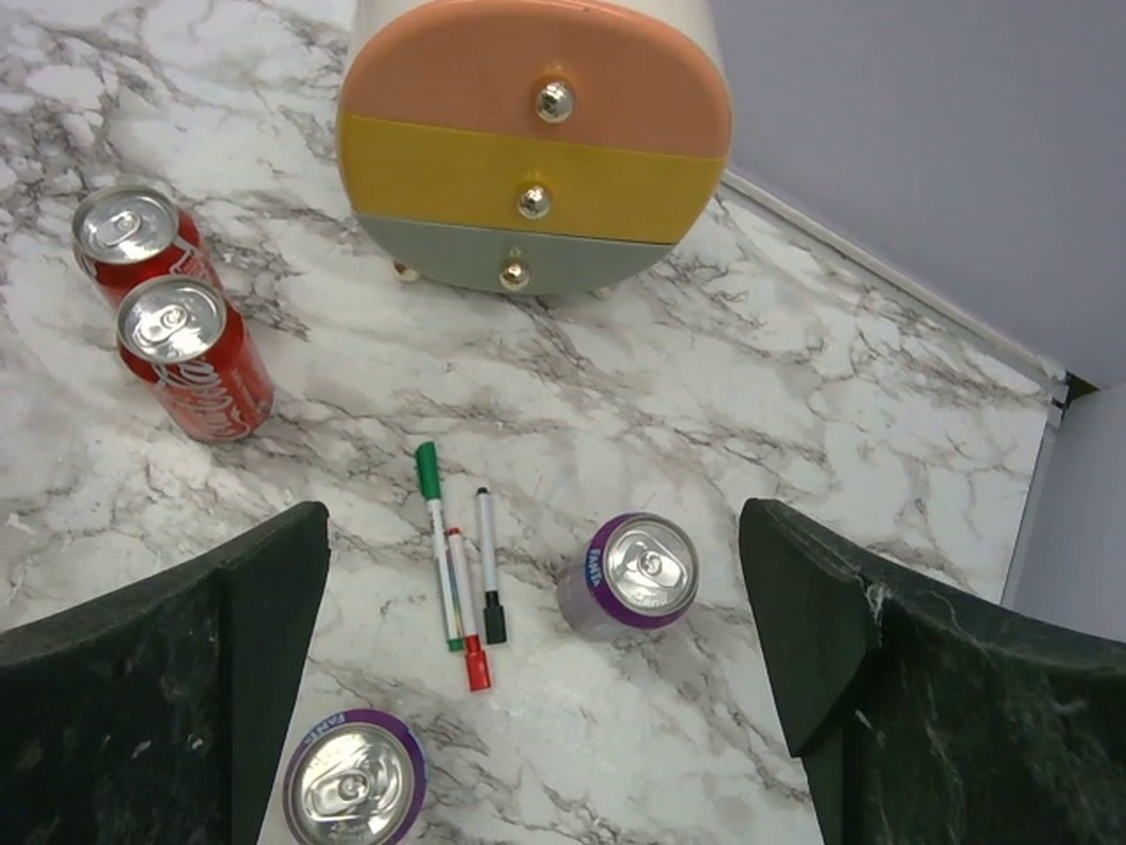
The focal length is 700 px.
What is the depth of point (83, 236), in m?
0.378
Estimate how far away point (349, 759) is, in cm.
31.3
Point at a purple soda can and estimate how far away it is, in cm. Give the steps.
Pixel: (358, 766)
Endpoints: (285, 777), (424, 777)
Apparent size = 424 - 285 = 139 px
Physical size ~ 6.1 cm
Depth = focal length * physical size / apparent size = 700 * 6.1 / 139 = 30.7 cm
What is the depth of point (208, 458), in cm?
45.8
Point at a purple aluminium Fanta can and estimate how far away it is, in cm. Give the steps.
Pixel: (636, 580)
Endpoints: (591, 542), (671, 622)
Apparent size = sqrt((671 - 591)**2 + (622 - 542)**2) = 113 px
Physical size ~ 6.0 cm
Depth = focal length * physical size / apparent size = 700 * 6.0 / 113 = 37.2 cm
